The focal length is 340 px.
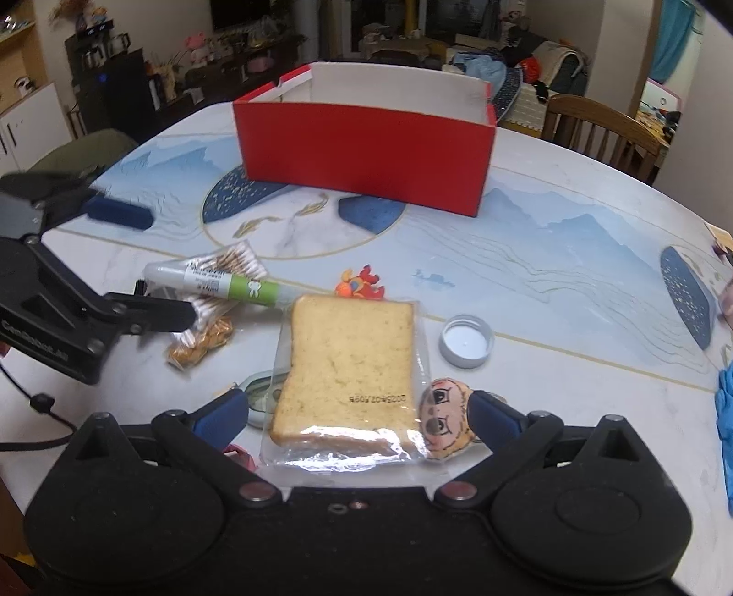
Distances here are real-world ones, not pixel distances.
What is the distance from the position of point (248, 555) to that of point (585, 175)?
60.9 cm

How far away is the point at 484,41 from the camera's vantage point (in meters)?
3.017

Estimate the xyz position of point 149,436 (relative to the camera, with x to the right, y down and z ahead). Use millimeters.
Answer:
(-56, 33, 74)

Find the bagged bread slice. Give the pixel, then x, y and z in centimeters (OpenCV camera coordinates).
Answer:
(347,366), at (-0.7, 3.1, 19.5)

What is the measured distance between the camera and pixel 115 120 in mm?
1527

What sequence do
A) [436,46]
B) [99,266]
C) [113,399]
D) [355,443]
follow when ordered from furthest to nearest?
[436,46] > [99,266] > [113,399] > [355,443]

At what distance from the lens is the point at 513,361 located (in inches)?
9.35

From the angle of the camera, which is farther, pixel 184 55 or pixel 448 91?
pixel 184 55

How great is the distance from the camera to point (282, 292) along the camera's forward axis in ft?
0.795

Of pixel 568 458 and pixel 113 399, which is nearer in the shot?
pixel 568 458

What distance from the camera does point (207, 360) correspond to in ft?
0.776

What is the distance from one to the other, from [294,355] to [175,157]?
0.470m

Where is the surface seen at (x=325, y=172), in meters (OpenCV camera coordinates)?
(-0.039, -0.155, 0.354)

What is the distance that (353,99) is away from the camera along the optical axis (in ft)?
1.499

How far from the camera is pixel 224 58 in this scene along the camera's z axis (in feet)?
8.118

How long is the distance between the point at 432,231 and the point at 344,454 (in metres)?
0.238

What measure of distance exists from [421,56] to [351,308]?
3.407 meters

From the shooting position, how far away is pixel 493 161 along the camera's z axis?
430mm
